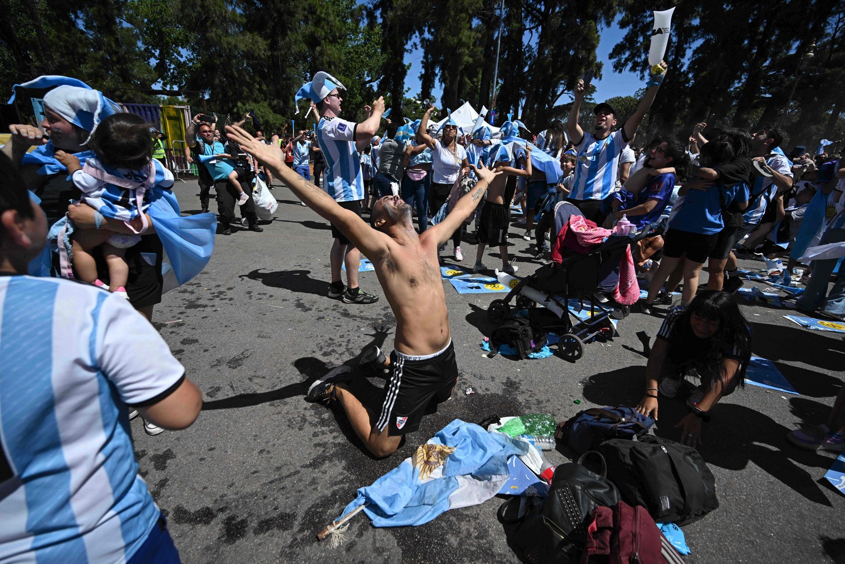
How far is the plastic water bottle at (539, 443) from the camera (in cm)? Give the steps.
Edge pixels: (519, 438), (555, 439)
Physical size ≈ 23.8 cm
Size in pixels = √((555 - 519)² + (439 - 438)²) = 36 px
Focal length ≈ 380 px
Distance = focal length × physical size / size in pixels = 380 × 23.8 / 36 = 251.2 cm
